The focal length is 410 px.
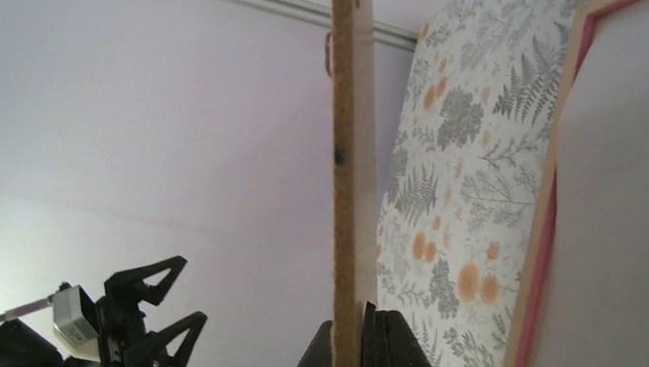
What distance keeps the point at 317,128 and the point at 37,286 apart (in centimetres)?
58.2

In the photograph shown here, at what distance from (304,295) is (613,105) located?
655mm

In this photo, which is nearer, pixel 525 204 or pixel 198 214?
pixel 525 204

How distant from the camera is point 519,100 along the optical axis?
1.365 feet

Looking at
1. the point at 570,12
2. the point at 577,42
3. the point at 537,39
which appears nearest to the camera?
the point at 577,42

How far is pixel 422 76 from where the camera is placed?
0.709 metres

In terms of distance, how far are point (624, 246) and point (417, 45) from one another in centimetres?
58.2

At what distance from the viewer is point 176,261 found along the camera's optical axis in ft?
1.618

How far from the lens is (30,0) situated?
72.9 cm

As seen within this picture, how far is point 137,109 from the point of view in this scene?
2.498 ft

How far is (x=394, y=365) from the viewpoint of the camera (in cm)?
6.3

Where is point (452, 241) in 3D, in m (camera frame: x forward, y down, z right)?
(0.494, 0.070, 0.155)

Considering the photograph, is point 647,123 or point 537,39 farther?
point 537,39

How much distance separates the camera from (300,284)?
0.825 metres

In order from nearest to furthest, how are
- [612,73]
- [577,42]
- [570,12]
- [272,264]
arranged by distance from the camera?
1. [612,73]
2. [577,42]
3. [570,12]
4. [272,264]

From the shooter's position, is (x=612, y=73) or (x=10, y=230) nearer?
(x=612, y=73)

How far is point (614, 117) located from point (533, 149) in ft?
0.295

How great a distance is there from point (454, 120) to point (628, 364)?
1.202 ft

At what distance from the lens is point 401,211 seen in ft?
2.221

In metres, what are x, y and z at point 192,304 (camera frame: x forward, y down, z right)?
(0.797, 0.233, -0.253)

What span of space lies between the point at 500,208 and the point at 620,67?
165mm

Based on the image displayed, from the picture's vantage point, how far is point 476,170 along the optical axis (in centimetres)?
47.0

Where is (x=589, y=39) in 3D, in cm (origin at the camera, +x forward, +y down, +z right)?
(32.7, -11.7, 21.7)
